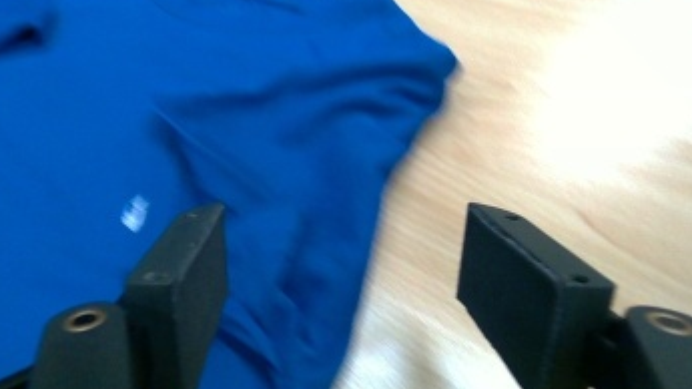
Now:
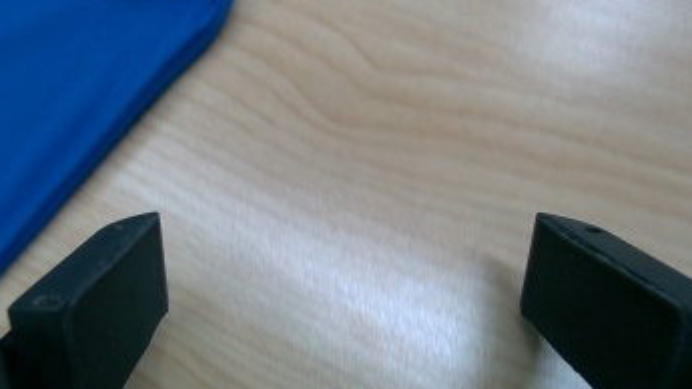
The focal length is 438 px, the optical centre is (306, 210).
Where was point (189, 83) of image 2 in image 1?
out of view
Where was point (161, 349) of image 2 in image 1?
out of view
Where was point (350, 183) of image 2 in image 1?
out of view
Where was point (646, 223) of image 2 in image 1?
out of view
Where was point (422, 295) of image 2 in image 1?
out of view
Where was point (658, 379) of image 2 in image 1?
on the gripper
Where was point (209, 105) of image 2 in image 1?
out of view
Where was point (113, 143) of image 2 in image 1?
out of view
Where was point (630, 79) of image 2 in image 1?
out of view
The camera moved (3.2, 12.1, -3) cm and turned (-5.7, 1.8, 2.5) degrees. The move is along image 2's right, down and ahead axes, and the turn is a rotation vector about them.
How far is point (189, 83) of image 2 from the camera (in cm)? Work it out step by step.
Same point in image 1: out of view, so can't triangulate
Depth ≈ 14.0 cm
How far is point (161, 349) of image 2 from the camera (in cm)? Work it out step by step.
Same point in image 1: out of view, so can't triangulate
Depth ≈ 10.2 cm
